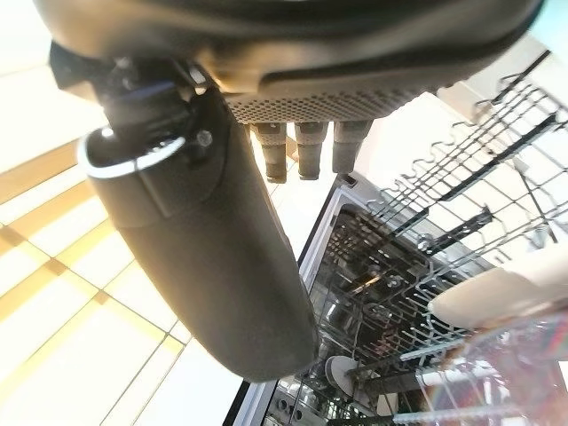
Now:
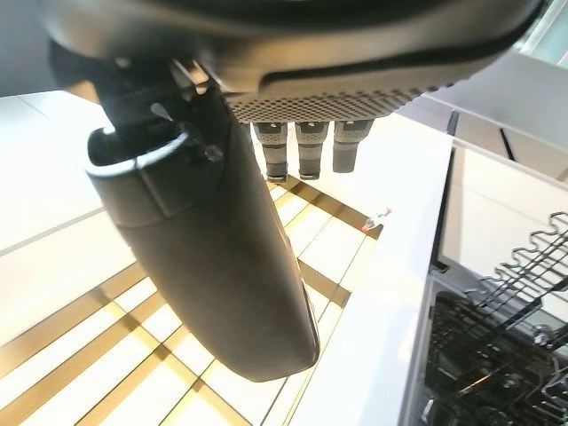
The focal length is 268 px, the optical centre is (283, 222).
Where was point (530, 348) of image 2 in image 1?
[413, 253]
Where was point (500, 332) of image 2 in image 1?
[390, 239]
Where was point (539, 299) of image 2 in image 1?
[427, 209]
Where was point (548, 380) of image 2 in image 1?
[423, 278]
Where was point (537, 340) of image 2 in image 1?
[419, 246]
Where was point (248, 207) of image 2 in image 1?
on the gripper
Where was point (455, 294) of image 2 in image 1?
[358, 206]
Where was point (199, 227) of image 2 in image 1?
on the gripper
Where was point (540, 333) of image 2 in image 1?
[423, 240]
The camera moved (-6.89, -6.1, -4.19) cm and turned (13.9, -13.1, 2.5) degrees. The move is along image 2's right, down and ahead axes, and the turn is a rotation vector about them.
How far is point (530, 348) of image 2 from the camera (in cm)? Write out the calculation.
In image 1: (413, 253)
Lens distortion: small
With the camera's turn undone = (413, 253) rotated by (-13.9, 13.1, -2.5) degrees = (516, 325)
Shift in y = 325 - 348 = -23 px
Pixels from centre = 325 - 222 = 103 px
Depth = (focal length * move down - pixels from centre * move ahead) / shift = (268 * (-6.1) - 103 * (-4.19)) / (-23) = (-1634.8 - (-431.57)) / (-23) = -1203.23 / (-23) = 52.3 cm
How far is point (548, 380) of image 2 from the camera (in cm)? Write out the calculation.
In image 1: (423, 278)
Lens distortion: small
With the camera's turn undone = (423, 278) rotated by (-13.9, 13.1, -2.5) degrees = (538, 359)
Shift in y = 359 - 380 = -21 px
Pixels from centre = 359 - 222 = 137 px
Depth = (focal length * move down - pixels from centre * move ahead) / shift = (268 * (-6.1) - 137 * (-4.19)) / (-21) = (-1634.8 - (-574.03)) / (-21) = -1060.77 / (-21) = 50.5 cm
